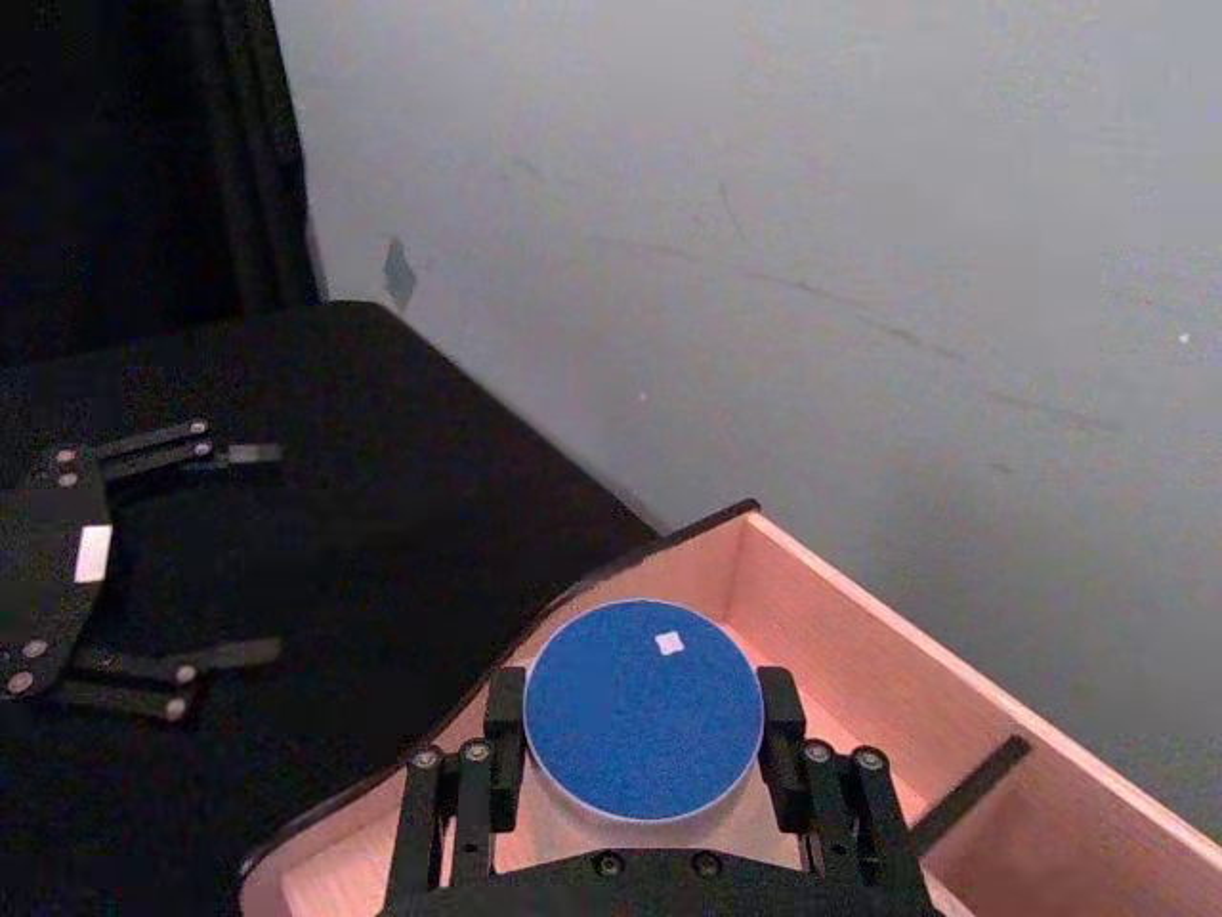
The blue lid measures 4.6 centimeters across.
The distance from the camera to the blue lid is 14.4 centimeters.
